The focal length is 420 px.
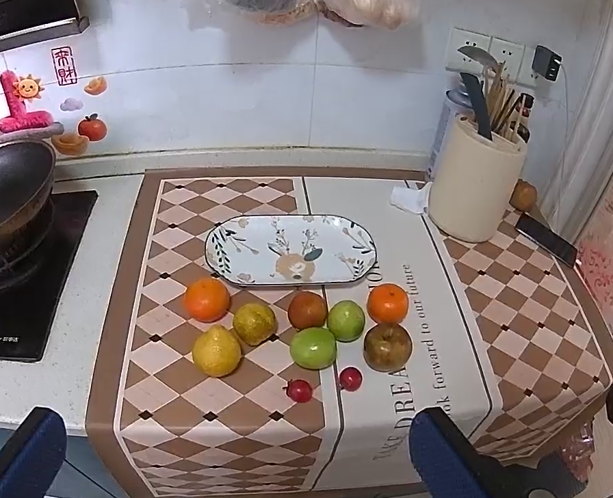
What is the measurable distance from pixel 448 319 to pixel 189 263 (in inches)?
16.82

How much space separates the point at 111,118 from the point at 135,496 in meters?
0.74

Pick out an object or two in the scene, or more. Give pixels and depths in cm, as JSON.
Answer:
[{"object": "empty oval floral plate", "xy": [291, 251], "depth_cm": 69.3}, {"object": "phone", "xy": [546, 239], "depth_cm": 80.4}, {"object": "brown apple", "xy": [387, 347], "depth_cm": 52.6}, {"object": "yellow pear", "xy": [216, 351], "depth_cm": 49.3}, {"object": "cream utensil holder", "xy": [476, 189], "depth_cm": 69.6}]

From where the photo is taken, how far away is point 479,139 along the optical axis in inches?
25.87

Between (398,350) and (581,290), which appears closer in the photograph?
(398,350)

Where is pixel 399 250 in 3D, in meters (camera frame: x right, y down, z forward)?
(0.167, 0.000, 0.735)

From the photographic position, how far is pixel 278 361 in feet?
1.80

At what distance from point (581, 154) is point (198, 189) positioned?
834 millimetres

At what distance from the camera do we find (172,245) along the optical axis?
0.69m

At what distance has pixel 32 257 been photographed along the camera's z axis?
61.4 cm

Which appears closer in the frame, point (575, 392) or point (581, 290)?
point (575, 392)

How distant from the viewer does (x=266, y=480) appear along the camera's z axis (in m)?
0.60

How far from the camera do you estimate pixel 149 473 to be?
20.97 inches

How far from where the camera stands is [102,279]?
2.026 ft

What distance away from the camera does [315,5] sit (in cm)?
61.9

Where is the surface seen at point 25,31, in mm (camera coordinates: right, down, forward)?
(-428, -368, 496)

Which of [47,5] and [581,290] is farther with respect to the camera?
[581,290]

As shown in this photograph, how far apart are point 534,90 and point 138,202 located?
0.89 meters
